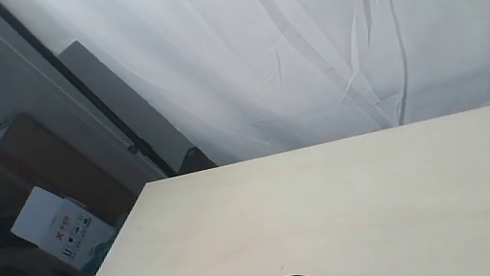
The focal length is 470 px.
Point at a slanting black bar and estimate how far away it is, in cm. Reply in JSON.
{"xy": [80, 84], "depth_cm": 104.5}
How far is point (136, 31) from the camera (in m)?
0.869
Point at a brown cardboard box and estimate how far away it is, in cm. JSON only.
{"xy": [34, 158], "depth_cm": 187.9}
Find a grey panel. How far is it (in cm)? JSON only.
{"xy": [116, 91], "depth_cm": 105.4}
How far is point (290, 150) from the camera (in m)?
0.991
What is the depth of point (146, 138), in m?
1.168
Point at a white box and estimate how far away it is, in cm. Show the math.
Location: (63, 229)
Edges: (24, 206), (96, 247)
Span in the image = sqrt((96 - 24)^2 + (247 - 206)^2) = 83 px
Physical span ≈ 31.0 cm
Distance = focal length * physical span / span in the image = 470 * 31.0 / 83 = 175.5 cm
